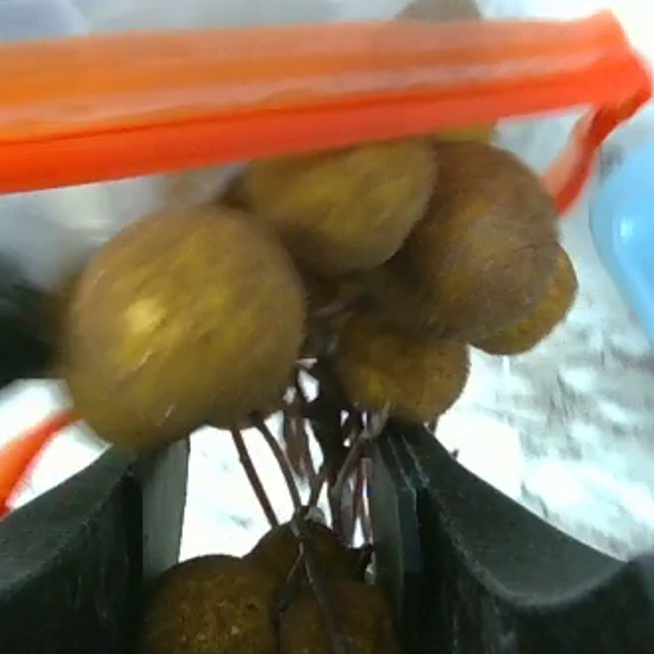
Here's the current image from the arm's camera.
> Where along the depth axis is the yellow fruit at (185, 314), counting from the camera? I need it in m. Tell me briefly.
Looking through the camera, the yellow fruit at (185, 314) is about 0.087 meters away.
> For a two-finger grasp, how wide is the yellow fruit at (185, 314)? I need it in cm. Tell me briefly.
The real width of the yellow fruit at (185, 314) is roughly 3.0 centimeters.
